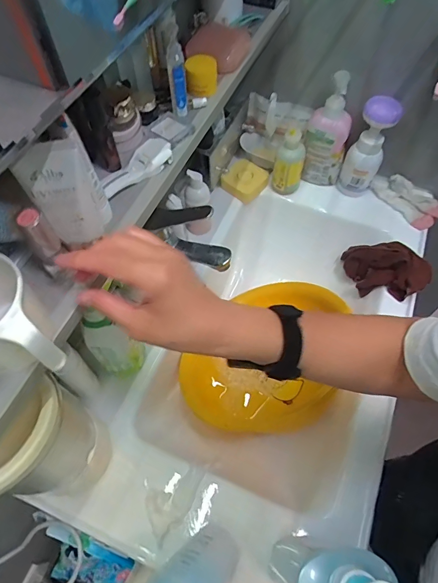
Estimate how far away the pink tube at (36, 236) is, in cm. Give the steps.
Edge pixels: (23, 209), (53, 257)
Actual size ≈ 4.7 cm
Apparent size = √((53 - 23)² + (257 - 209)²) = 57 px
Focal length ≈ 380 px
Depth = focal length · actual size / apparent size = 380 · 4.7 / 57 = 31.3 cm
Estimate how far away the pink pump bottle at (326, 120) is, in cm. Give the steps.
Edge pixels: (344, 70), (314, 184)
Actual size ≈ 23.4 cm
Apparent size = √((344 - 314)² + (184 - 70)²) = 118 px
Depth = focal length · actual size / apparent size = 380 · 23.4 / 118 = 75.4 cm
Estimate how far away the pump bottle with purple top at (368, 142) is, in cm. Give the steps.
Edge pixels: (389, 96), (346, 194)
Actual size ≈ 21.2 cm
Apparent size = √((389 - 346)² + (194 - 96)²) = 107 px
Depth = focal length · actual size / apparent size = 380 · 21.2 / 107 = 75.3 cm
